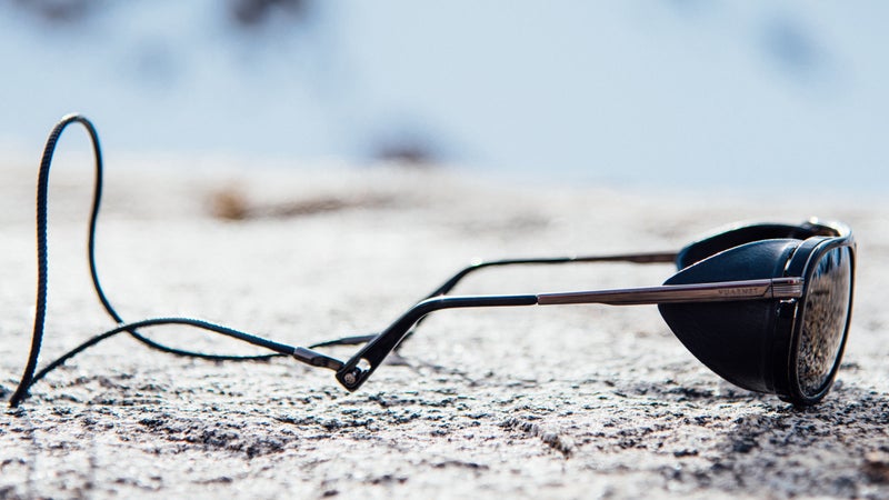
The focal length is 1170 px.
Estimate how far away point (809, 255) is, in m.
0.32
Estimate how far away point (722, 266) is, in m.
0.32
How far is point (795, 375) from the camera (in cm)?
32.1
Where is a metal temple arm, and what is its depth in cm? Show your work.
Location: (567, 298)
Edges: (337, 371), (800, 278)
Apparent size = sqrt((800 - 337)^2 + (371 - 278)^2) = 472 px
Physical size: about 12.9 cm
Distance = focal length * physical size / apparent size = 1170 * 12.9 / 472 = 32.0 cm
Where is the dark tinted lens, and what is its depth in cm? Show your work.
Location: (823, 319)
Edges: (809, 395), (840, 247)
Apparent size = sqrt((840 - 809)^2 + (395 - 247)^2) = 151 px
Physical size: about 4.4 cm
Distance = focal length * physical size / apparent size = 1170 * 4.4 / 151 = 34.1 cm
